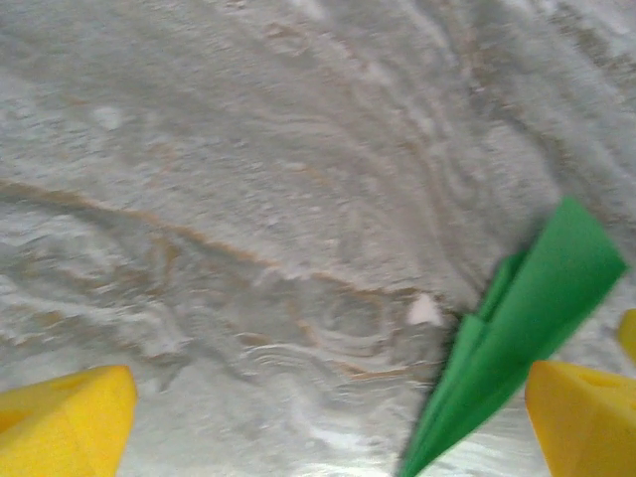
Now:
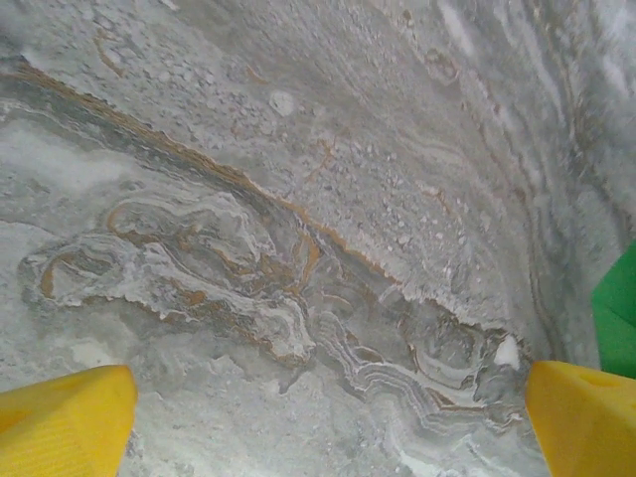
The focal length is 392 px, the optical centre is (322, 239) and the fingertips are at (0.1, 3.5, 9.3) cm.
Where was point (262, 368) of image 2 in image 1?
[136, 370]
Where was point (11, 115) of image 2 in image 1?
out of view
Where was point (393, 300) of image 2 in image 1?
[271, 282]
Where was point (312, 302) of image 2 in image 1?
[179, 300]
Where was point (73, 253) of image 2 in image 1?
out of view
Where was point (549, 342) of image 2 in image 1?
[475, 291]
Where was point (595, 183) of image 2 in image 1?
[507, 116]
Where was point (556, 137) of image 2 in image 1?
[447, 79]
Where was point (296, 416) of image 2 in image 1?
[182, 410]
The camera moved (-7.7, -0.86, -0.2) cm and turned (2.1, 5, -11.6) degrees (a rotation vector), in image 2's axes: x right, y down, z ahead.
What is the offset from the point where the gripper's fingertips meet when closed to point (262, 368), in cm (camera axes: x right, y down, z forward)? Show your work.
Match in image 1: (136, 370)
Lens distortion: small
Without the rotation = (136, 370) rotated by (-2.1, -5, 11.6) degrees = (64, 347)
Parallax in x = 64 - 262 = -198 px
Pixels from centre = 64 - 322 = -258 px
Depth = (focal length × move right - pixels from centre × move ahead) / parallax = (392 × (-7.7) - (-258) × (-0.2)) / (-198) = (-3018.4 - 51.6) / (-198) = -3070 / (-198) = 15.5 cm
Right of the camera = (x - centre x) × depth / focal length = (262 - 322) × 15.5 / 392 = -2.4 cm
Down from the camera = (y - centre y) × depth / focal length = (368 - 239) × 15.5 / 392 = 5.1 cm
From the fingertips = (right, down, depth) - fingertips = (-2.4, 5.1, 15.5) - (0.1, 3.5, 9.3) = (-2.5, 1.6, 6.2) cm
Between the fingers? no
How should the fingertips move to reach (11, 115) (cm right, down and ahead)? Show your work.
Match in image 1: out of view, so can't triangulate
Depth ≈ 11.8 cm
Right of the camera ≈ -9.5 cm
Down from the camera ≈ -3.8 cm
From the fingertips = (right, down, depth) - fingertips = (-9.5, -3.8, 11.8) - (0.1, 3.5, 9.3) = (-9.6, -7.3, 2.5) cm
Between the fingers? no
